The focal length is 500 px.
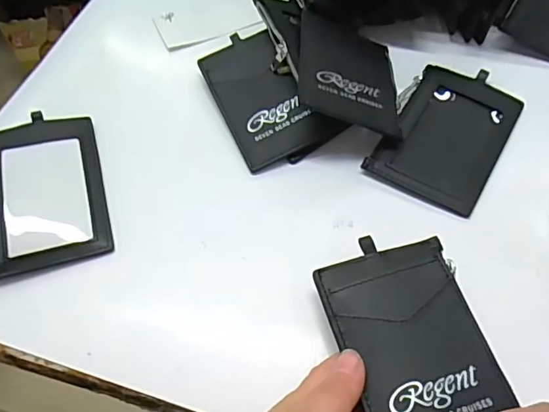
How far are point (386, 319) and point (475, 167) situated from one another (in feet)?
0.429

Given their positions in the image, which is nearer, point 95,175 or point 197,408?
point 197,408

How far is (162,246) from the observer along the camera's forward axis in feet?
1.002

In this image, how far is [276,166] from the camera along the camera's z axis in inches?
13.13

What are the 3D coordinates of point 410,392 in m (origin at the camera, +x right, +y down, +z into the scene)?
(0.063, 0.086, 0.228)

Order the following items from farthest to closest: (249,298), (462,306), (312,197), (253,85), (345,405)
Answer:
1. (253,85)
2. (312,197)
3. (249,298)
4. (462,306)
5. (345,405)

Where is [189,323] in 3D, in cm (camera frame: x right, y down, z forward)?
(-4.8, 6.6, 28.1)

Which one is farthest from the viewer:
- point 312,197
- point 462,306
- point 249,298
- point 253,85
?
point 253,85

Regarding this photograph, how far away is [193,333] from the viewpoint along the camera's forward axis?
277mm

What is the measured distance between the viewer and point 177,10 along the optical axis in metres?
0.431

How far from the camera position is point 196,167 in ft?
1.114

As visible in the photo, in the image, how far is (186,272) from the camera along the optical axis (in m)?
0.296

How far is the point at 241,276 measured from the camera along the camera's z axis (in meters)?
0.293

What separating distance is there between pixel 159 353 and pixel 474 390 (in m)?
0.162

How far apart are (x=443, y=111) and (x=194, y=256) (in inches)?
7.66

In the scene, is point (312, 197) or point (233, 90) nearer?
point (312, 197)

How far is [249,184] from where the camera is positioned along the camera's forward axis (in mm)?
329

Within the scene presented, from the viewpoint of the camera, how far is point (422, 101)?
343mm

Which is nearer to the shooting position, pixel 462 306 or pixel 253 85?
pixel 462 306

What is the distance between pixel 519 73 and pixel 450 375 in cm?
24.1

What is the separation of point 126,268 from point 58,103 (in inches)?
6.00

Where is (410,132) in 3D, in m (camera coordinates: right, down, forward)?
(0.091, -0.049, 0.330)
